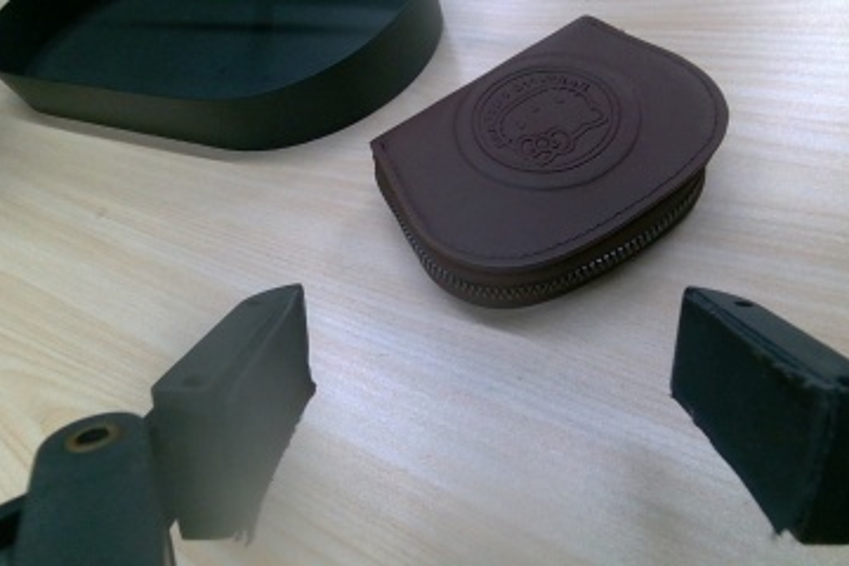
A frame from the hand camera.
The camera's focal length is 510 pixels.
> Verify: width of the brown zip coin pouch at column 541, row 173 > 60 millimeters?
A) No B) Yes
B)
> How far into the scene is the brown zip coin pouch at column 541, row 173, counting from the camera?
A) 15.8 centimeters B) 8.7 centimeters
A)
